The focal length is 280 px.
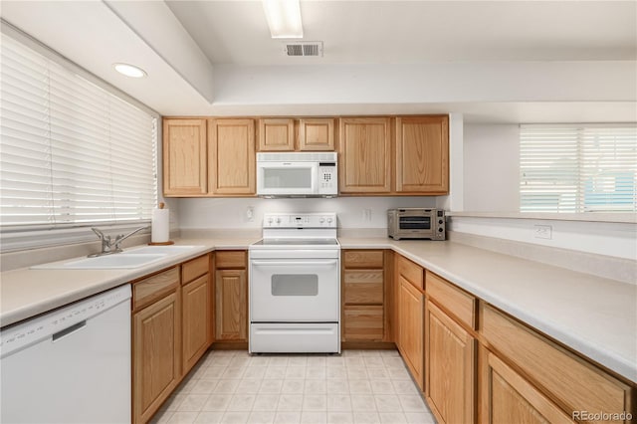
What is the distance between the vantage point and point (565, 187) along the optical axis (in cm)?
317

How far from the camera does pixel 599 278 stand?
112cm

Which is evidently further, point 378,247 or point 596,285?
point 378,247

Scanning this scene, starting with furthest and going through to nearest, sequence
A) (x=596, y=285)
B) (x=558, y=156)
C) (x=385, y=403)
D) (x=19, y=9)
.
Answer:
(x=558, y=156), (x=385, y=403), (x=19, y=9), (x=596, y=285)

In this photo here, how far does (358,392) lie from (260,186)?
1810 mm

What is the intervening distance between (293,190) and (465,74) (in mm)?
1793

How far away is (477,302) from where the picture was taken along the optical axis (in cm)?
110

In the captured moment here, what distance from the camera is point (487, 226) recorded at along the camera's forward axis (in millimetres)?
2031

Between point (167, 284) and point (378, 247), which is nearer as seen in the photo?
point (167, 284)

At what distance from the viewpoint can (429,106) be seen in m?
2.49

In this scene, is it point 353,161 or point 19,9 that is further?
point 353,161

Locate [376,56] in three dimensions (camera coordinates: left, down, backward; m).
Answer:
(-0.48, -1.28, -2.33)

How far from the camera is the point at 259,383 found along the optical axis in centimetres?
196

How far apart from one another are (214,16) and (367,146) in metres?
1.57

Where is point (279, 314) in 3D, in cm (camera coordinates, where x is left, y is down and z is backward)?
(32, 83, -232)

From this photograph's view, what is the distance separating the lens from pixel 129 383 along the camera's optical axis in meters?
1.31

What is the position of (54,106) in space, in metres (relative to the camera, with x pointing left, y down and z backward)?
(1.49, -0.60, -1.60)

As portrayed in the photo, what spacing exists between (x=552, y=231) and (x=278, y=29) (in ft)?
6.33

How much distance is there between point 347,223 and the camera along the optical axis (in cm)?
301

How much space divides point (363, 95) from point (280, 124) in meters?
0.82

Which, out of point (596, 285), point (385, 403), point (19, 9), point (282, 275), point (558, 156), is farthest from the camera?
point (558, 156)

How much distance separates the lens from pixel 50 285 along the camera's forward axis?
42.6 inches

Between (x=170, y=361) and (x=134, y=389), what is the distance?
1.13ft
